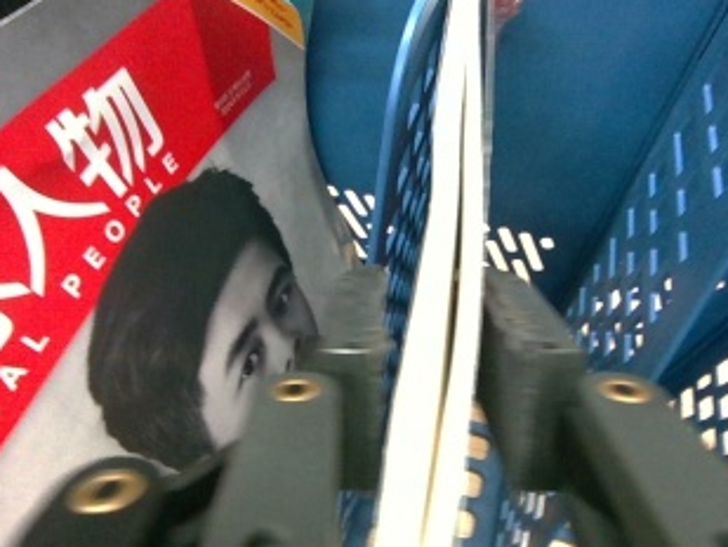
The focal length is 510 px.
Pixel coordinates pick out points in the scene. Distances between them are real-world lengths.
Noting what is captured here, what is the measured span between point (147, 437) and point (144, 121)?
9.7 centimetres

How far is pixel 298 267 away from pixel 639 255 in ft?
0.472

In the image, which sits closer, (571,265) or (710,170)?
(710,170)

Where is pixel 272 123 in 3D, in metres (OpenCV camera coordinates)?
(-0.036, -0.060, 0.206)

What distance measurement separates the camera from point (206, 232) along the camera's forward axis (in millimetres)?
182

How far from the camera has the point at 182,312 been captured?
0.574 feet

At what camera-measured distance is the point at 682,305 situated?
127 millimetres

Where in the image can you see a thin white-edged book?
[446,229]

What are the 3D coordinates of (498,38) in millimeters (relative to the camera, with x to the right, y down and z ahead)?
(48, -83, 179)

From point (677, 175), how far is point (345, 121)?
13.6 centimetres

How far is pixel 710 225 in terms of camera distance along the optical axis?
4.87 inches

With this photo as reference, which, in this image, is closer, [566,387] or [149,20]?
[566,387]

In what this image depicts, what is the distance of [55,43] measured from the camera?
121mm

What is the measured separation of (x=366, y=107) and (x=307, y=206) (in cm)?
5.4

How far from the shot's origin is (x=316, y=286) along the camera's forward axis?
258 mm

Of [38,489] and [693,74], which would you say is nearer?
[38,489]

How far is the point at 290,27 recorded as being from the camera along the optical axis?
17.6cm

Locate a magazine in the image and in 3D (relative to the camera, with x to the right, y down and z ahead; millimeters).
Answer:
(62,229), at (-77, -11, 133)

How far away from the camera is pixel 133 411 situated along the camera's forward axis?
0.158 m
